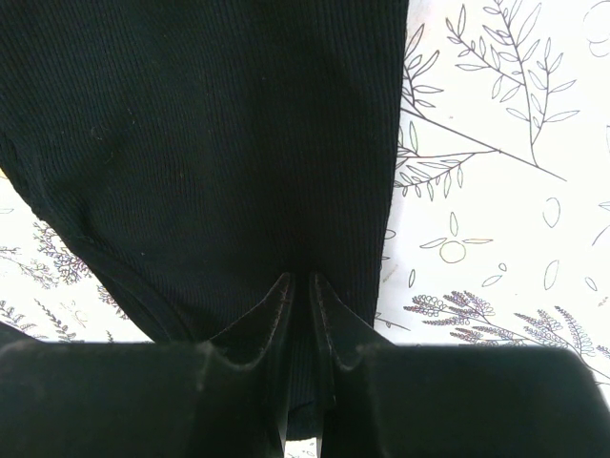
Please verify whether the lens is less than 4 in from pixel (x=339, y=145).
Answer:
No.
Please verify whether the lens is less than 11 in from pixel (x=570, y=289).
Answer:
Yes.
Please verify whether the lens is less than 14 in from pixel (x=401, y=308).
Answer:
Yes.
Please verify whether the lens is less than 3 in from pixel (x=9, y=109).
Answer:
No.
Please verify whether the lens is less than 1.9 in from pixel (x=583, y=60).
Answer:
No.
Please verify whether the lens is less than 10 in from pixel (x=533, y=120).
Answer:
Yes.
From where this photo was taken, how far away is pixel (x=389, y=137), in inches?
Answer:
4.6
From pixel (x=583, y=60), how far is pixel (x=401, y=308), in inches?
Answer:
3.9
